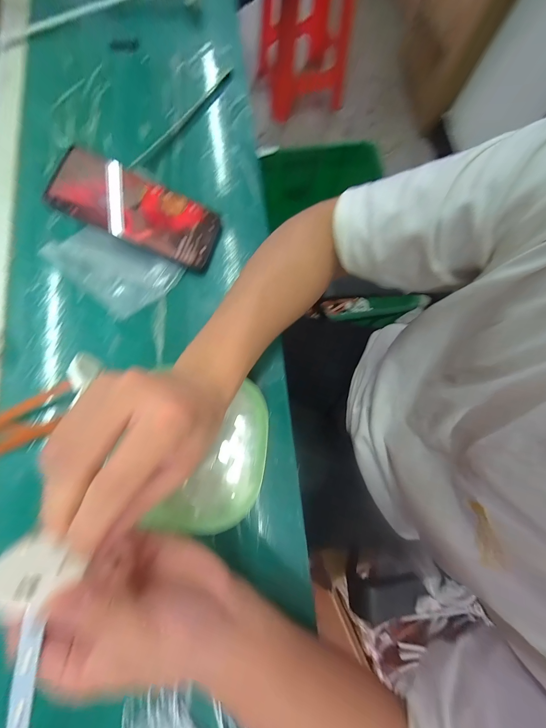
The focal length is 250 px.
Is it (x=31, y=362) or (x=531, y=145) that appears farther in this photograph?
(x=31, y=362)

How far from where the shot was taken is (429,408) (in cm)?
29.2

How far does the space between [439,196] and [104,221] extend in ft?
1.04

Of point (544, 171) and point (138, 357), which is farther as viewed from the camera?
point (138, 357)

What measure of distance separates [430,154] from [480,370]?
174.1 centimetres

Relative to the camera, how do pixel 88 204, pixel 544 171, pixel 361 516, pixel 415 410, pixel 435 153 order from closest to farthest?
pixel 544 171 < pixel 88 204 < pixel 415 410 < pixel 361 516 < pixel 435 153

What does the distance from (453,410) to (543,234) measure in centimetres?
16.0

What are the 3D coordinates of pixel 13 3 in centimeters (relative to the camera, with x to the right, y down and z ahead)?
(-38.6, -53.6, 36.8)

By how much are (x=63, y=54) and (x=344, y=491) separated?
91.7cm

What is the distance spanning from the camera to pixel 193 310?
0.938 feet

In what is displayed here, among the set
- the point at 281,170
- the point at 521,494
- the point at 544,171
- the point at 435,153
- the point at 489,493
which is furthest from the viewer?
the point at 435,153

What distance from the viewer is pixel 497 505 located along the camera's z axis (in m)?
0.21

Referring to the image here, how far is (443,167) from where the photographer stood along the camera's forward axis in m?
0.20

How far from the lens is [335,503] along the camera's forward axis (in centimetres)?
59.5

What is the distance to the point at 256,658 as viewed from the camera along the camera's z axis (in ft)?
0.53

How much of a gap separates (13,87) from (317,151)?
0.75 meters

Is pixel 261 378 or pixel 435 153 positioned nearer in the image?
pixel 261 378

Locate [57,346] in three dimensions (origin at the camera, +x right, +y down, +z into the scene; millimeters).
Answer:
(-229, -19, 265)

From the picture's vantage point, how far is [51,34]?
0.36 meters

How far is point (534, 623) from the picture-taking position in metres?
0.17

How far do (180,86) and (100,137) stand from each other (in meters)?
0.13

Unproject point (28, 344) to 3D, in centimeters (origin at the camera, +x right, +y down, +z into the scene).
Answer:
(-26.4, -2.2, 26.8)

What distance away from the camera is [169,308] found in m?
0.28
